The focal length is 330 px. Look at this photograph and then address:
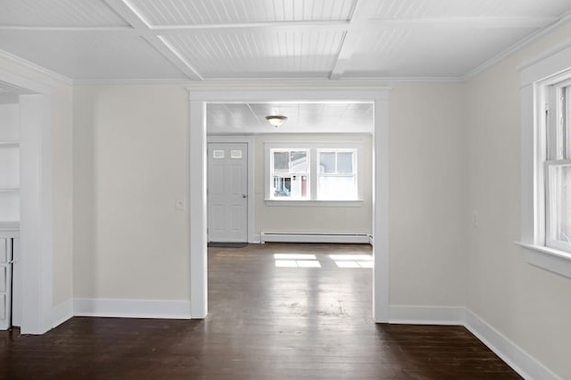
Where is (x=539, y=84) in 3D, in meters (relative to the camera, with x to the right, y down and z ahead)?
(1.66, -0.69, 2.14)

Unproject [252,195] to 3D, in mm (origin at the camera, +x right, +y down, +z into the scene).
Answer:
(-709, 107, 7023)

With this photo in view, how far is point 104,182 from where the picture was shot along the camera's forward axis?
10.7ft

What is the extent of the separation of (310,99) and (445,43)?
4.05 ft

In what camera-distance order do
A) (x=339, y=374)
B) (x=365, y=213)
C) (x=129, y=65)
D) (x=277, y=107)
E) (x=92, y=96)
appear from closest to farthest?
(x=339, y=374)
(x=129, y=65)
(x=92, y=96)
(x=277, y=107)
(x=365, y=213)

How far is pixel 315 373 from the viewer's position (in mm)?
2303

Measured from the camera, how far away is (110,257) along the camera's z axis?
3.25 metres

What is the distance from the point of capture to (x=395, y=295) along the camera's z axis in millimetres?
3122

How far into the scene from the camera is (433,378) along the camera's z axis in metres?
2.24

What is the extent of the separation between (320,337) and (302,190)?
4.45 m

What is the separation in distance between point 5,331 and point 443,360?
3708mm

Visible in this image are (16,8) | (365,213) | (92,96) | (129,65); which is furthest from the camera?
(365,213)

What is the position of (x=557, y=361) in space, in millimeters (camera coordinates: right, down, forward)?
(1660, 1043, 2001)

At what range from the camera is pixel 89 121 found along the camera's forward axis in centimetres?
323

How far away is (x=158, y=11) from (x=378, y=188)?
7.43 feet

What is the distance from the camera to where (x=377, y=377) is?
2259 millimetres

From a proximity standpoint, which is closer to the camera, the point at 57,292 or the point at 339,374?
the point at 339,374

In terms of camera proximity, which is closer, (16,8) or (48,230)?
(16,8)

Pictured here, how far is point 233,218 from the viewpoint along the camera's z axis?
7.08 meters

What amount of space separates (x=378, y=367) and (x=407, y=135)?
1998 millimetres

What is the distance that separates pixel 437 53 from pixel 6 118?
400cm

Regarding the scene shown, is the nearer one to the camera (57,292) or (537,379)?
(537,379)

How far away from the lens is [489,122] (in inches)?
105
